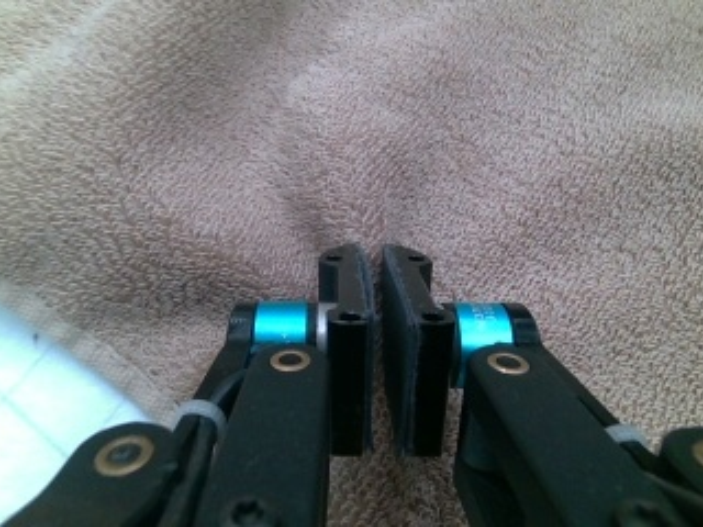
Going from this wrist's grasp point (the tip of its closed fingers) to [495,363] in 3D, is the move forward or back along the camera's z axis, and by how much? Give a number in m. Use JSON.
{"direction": "back", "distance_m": 0.042}

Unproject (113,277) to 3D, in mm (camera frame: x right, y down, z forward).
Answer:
(-50, 3, 97)

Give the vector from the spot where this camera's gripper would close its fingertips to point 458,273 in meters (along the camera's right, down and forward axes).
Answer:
(0.021, -0.005, -0.003)

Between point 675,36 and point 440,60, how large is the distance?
8.6 cm

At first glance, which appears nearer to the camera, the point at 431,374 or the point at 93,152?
the point at 431,374

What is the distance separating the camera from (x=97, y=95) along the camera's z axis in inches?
4.56

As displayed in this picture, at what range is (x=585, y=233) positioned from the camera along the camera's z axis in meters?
0.120

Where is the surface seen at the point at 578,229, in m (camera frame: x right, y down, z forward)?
(0.056, -0.008, 0.120)

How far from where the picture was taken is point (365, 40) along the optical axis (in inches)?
6.03

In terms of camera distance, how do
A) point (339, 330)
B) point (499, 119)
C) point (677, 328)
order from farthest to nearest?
point (499, 119)
point (677, 328)
point (339, 330)

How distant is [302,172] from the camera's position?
0.396 ft

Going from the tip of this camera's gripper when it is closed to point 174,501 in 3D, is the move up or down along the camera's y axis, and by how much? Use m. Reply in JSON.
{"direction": "down", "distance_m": 0.020}

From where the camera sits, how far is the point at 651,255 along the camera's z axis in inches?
4.60

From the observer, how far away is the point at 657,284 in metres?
0.112

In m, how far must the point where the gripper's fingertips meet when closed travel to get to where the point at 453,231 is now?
0.027

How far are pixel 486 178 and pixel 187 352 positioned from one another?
86 mm

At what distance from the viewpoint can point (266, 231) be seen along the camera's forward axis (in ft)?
0.360

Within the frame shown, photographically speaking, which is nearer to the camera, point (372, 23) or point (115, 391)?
point (115, 391)

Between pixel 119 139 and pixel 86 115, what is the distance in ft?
0.034

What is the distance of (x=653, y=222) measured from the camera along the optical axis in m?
0.122

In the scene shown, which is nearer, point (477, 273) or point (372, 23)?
point (477, 273)

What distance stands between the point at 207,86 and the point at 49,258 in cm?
6.1

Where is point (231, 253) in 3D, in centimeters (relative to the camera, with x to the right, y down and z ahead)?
(-2.6, -0.2, 10.3)

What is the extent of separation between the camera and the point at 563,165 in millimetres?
130

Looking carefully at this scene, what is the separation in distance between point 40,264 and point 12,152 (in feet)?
0.098

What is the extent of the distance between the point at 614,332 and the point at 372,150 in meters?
0.070

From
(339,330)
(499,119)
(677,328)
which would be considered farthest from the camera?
(499,119)
